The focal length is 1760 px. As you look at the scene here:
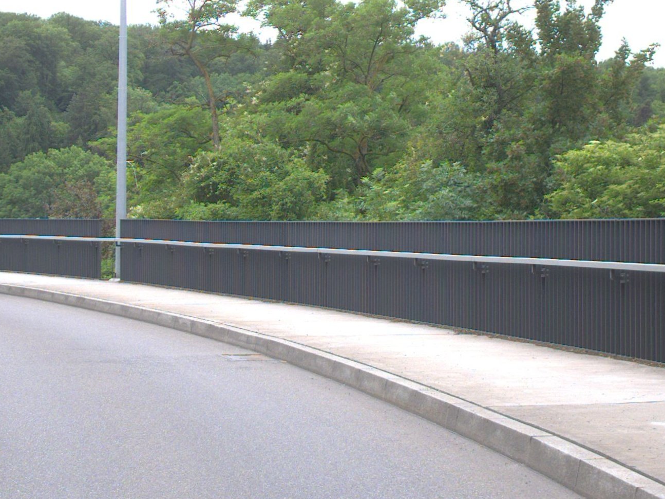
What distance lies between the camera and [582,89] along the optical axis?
26.7m

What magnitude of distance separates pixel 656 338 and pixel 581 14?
12.0m

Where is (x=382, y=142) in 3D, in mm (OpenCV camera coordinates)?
(1155, -2443, 40610)

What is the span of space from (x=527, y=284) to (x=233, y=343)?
3.98m

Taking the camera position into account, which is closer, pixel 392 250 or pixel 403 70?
pixel 392 250

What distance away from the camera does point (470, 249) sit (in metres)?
21.5

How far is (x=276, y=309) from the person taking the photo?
2593 centimetres

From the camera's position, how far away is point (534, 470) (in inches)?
421

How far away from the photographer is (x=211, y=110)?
49563 mm

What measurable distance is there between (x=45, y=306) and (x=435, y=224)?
23.9ft

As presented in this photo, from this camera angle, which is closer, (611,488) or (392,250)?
(611,488)

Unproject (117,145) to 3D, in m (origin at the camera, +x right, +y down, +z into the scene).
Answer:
(-5.67, -2.71, 46.29)

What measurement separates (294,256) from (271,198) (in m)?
9.03

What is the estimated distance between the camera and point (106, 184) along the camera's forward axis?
47477 millimetres

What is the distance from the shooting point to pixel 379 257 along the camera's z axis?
2482 cm

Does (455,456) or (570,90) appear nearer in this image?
(455,456)

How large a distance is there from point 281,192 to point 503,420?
25.1 m

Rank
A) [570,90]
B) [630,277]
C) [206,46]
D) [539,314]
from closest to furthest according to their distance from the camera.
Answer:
1. [630,277]
2. [539,314]
3. [570,90]
4. [206,46]

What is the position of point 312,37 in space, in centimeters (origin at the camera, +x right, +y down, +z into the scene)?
(-54, -562, 4706)

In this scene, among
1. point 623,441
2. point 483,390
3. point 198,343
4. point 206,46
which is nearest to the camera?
point 623,441

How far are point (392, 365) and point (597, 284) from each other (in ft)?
8.90

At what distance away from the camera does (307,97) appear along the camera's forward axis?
1870 inches

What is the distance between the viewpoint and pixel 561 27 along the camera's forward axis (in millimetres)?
27357
